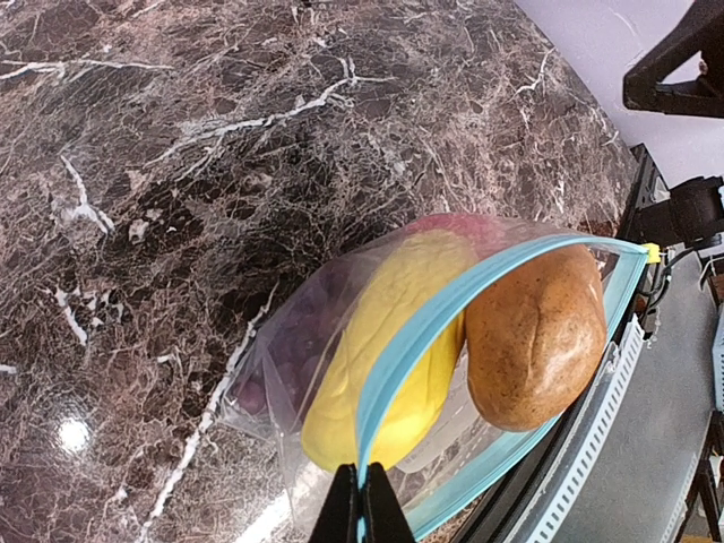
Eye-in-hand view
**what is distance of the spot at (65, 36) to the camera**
~21.4 centimetres

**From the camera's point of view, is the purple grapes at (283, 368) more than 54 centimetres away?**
nope

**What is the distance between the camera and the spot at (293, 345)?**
~24.5 centimetres

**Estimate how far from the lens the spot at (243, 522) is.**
~20.8 centimetres

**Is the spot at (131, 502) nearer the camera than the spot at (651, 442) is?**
yep

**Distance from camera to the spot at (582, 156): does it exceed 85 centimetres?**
nope

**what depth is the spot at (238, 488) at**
~21.3 centimetres

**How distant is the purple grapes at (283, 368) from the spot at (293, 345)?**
~1.6 centimetres

